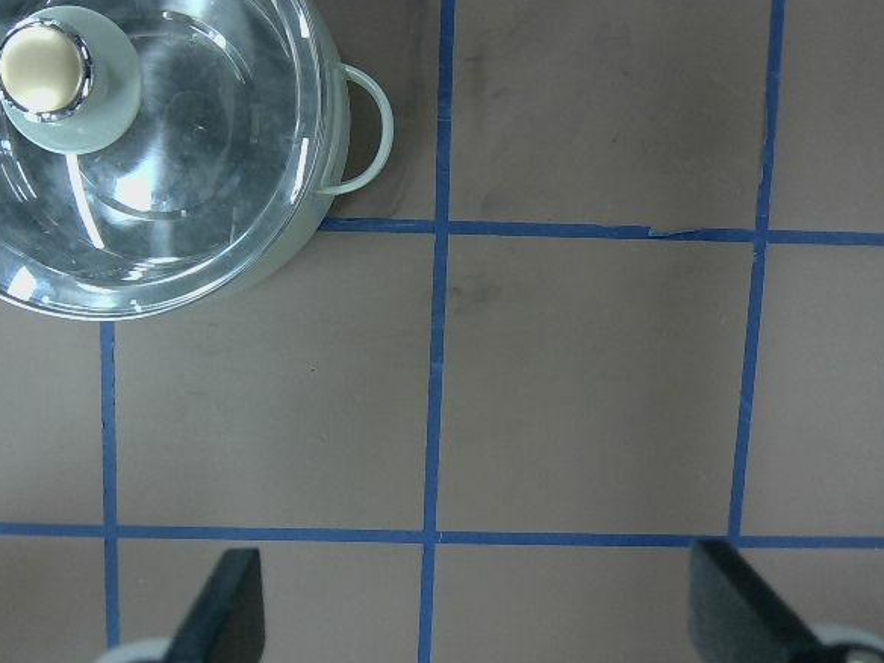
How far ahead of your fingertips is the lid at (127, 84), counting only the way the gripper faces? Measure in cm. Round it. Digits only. 19
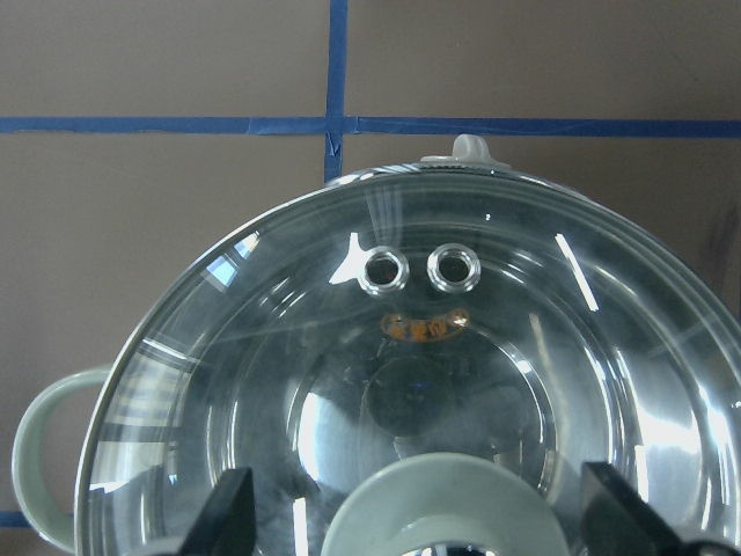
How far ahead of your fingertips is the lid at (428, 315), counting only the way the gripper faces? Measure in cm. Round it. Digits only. 11
